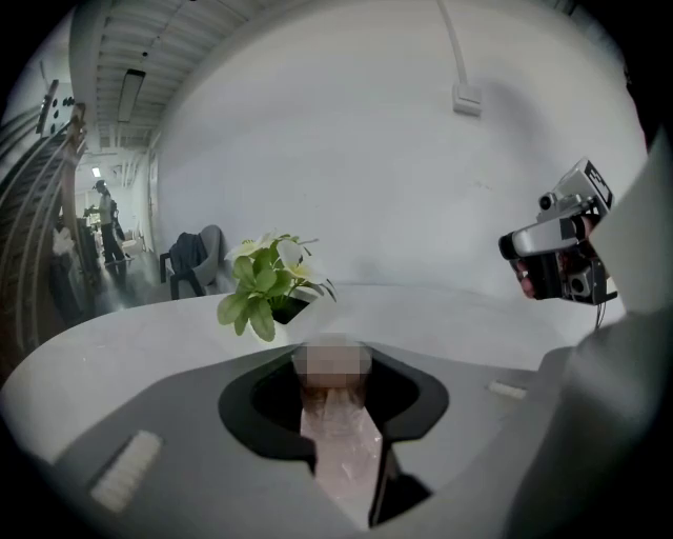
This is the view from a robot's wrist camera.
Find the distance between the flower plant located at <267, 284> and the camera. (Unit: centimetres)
13.8
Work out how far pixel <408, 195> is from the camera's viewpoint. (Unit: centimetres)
43.2
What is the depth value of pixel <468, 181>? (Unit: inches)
13.6
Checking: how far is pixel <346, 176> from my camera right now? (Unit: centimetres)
48.9
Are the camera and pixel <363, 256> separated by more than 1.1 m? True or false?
false
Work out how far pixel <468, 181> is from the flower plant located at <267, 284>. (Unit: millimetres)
565
